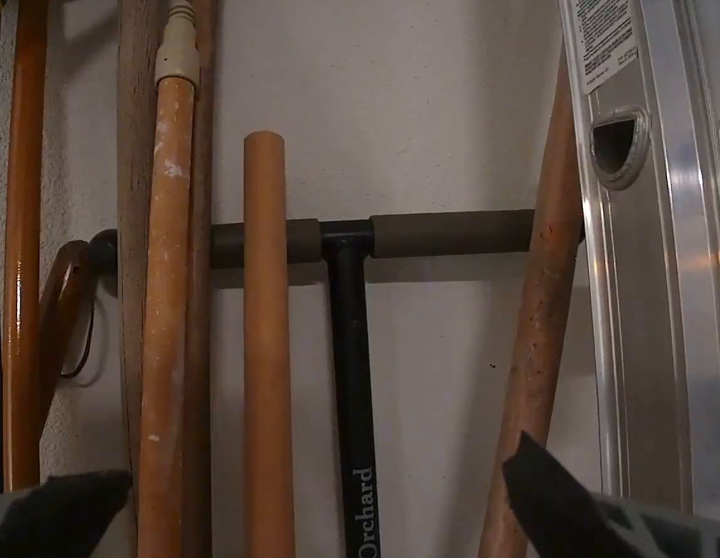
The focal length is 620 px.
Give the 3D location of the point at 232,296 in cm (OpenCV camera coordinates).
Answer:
(-10.3, 1.3, 49.5)

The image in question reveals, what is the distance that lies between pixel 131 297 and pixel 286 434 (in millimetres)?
142

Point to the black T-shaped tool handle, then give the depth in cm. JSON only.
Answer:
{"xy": [363, 517], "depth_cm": 49.9}

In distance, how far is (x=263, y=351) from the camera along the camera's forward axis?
40.7 centimetres

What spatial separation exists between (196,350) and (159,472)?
0.089 m

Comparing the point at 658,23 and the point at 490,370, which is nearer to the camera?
the point at 658,23

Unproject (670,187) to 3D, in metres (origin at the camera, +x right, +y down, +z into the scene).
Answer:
(0.142, -0.042, 0.280)

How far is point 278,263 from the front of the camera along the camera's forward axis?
1.421 feet

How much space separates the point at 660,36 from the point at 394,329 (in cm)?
30.9

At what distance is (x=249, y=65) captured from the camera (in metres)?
0.504

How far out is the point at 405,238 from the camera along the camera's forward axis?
0.487 metres

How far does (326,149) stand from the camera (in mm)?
518

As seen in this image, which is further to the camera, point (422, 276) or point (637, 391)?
point (422, 276)

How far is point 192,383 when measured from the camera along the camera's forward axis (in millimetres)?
383

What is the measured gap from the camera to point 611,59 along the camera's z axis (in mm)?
322

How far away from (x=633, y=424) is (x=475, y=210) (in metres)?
0.281

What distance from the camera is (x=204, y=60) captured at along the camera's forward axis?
1.451 ft

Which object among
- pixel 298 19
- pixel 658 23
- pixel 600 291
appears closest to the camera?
pixel 658 23
